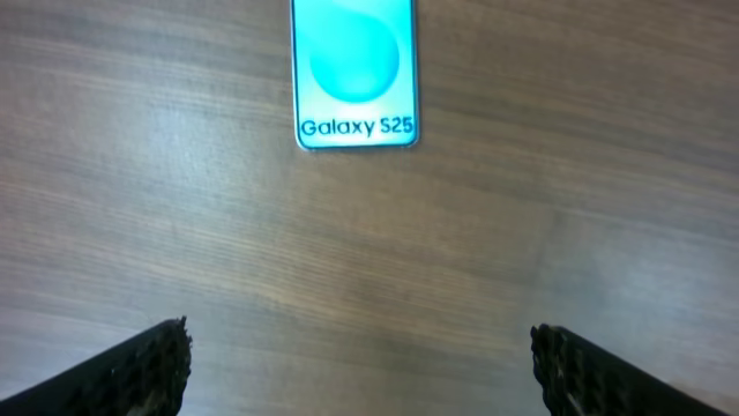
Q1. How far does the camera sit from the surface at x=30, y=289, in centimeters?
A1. Approx. 21.4 centimeters

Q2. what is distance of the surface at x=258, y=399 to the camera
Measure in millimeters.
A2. Approx. 226 millimeters

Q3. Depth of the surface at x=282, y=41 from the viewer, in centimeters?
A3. Approx. 21.8 centimeters

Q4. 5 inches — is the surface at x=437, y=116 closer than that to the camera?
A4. No

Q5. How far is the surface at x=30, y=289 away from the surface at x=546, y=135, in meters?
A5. Approx. 0.320 meters

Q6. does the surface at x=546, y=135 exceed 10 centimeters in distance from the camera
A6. Yes

